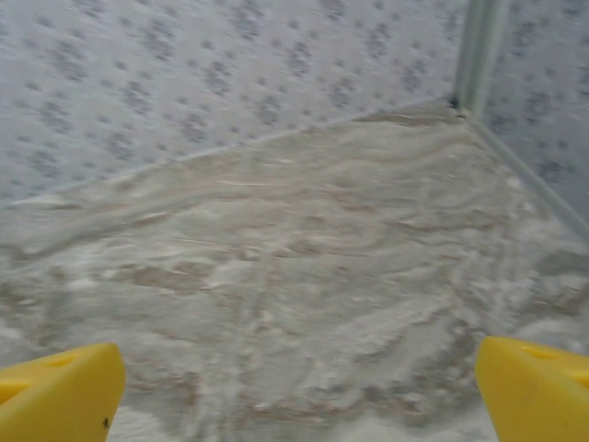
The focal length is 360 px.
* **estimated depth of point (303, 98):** 544 millimetres
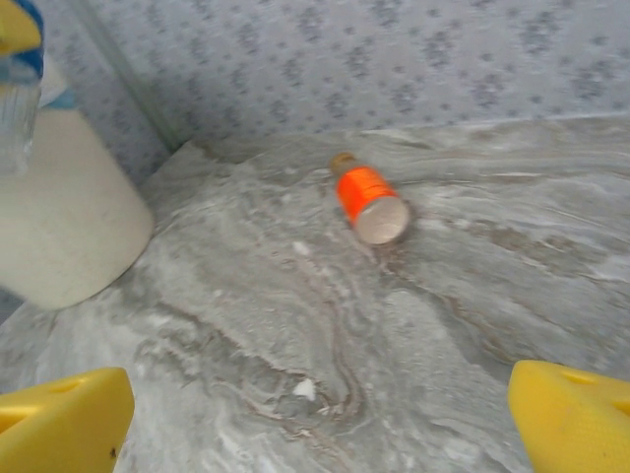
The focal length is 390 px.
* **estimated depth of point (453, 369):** 308 millimetres
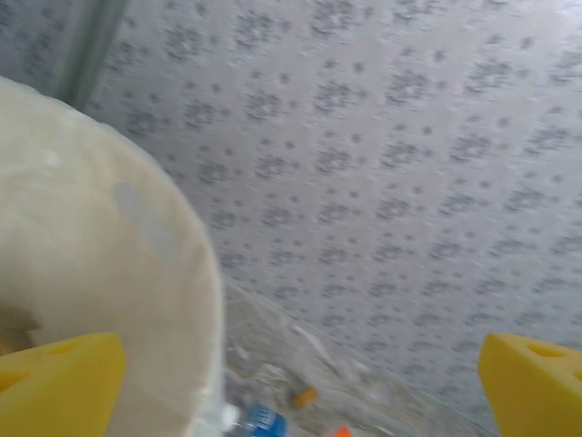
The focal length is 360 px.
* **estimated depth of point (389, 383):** 740 millimetres
